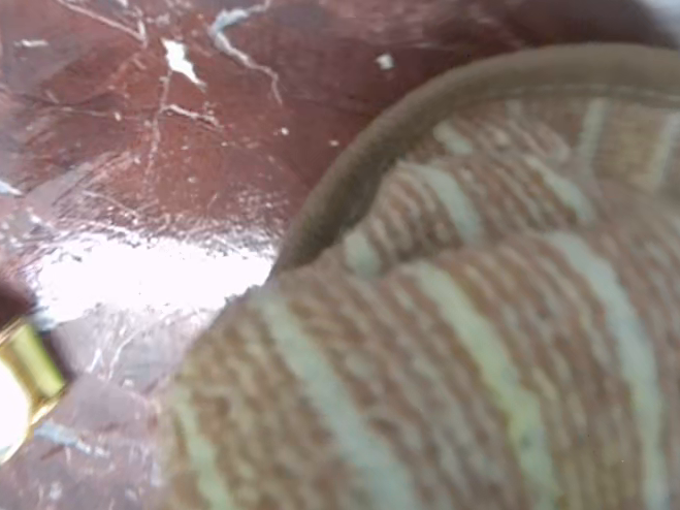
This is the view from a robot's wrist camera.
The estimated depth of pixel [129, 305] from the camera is 5.8 inches.
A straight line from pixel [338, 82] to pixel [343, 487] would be 2.7 inches long.
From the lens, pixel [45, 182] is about 5.3 inches away.
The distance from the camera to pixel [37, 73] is 4.9 inches.
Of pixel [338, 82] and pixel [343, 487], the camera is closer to pixel [343, 487].
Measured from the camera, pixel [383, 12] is 4.4 inches away.
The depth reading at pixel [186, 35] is 4.7 inches.
